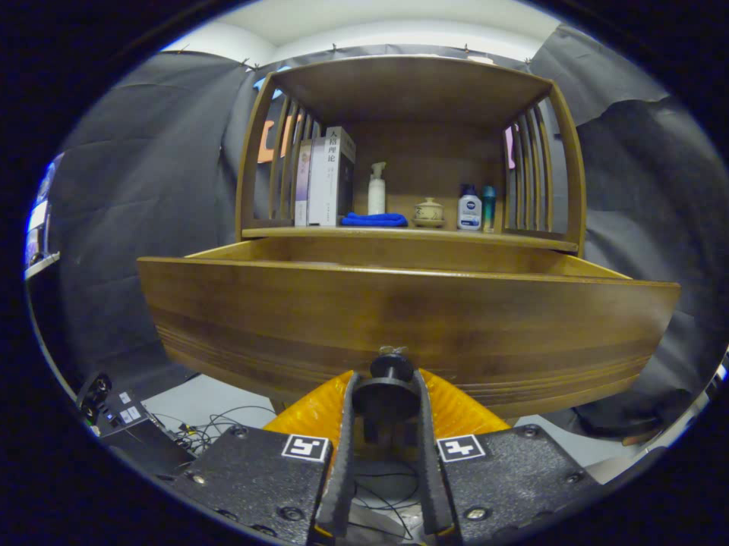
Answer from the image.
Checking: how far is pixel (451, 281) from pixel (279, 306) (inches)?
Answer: 4.2
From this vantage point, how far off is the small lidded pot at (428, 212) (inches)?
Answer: 22.6
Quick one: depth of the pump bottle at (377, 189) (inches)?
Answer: 23.9
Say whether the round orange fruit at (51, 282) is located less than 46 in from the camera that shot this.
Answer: not in frame
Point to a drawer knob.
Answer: (390, 369)
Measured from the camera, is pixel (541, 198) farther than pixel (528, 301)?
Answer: yes
